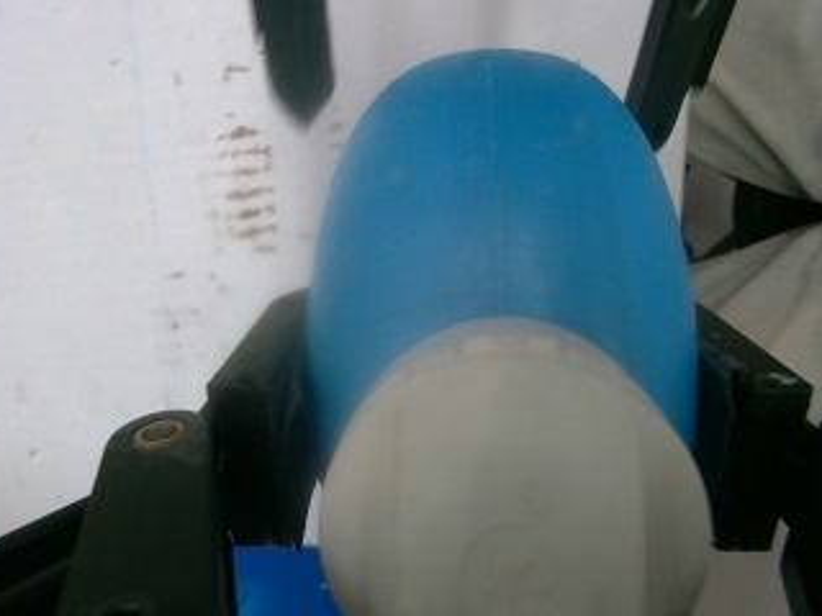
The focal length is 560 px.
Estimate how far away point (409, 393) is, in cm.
6.4
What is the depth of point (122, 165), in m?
0.328
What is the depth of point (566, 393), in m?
0.062
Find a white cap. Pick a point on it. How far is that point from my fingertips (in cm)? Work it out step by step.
Where the fingertips would meet: pixel (474, 345), depth ≈ 11.4 cm
White cap: pixel (515, 499), depth ≈ 5.8 cm
Forward = object depth - fingertip depth = 5.8 - 11.4 = -5.6 cm
Right of the fingertips ≈ 0.0 cm
Down from the fingertips ≈ 1.2 cm
Straight-line distance = √(forward² + right² + down²) = √((-5.6)² + 0.0² + 1.2²) = 5.7 cm
